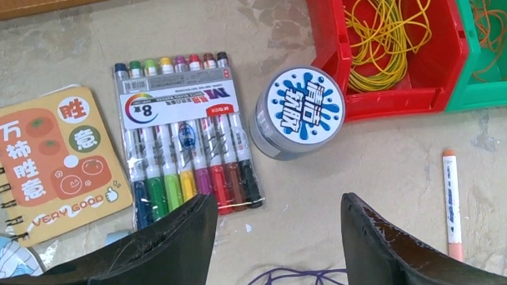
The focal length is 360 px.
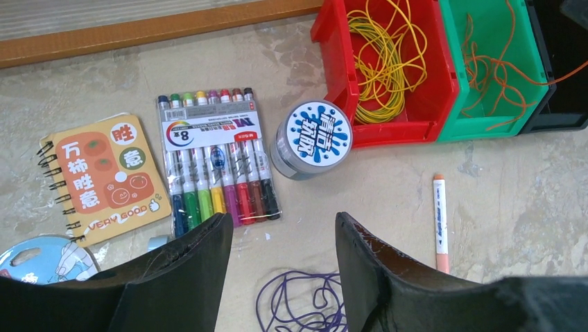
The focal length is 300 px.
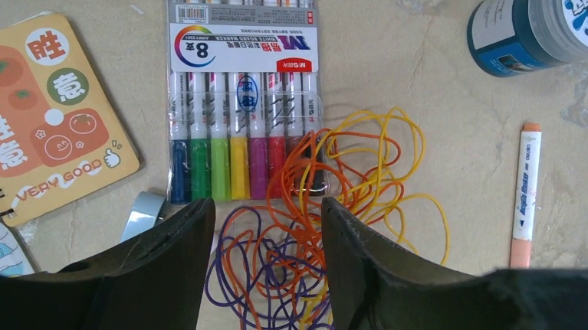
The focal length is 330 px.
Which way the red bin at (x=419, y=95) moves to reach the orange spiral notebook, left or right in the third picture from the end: left.
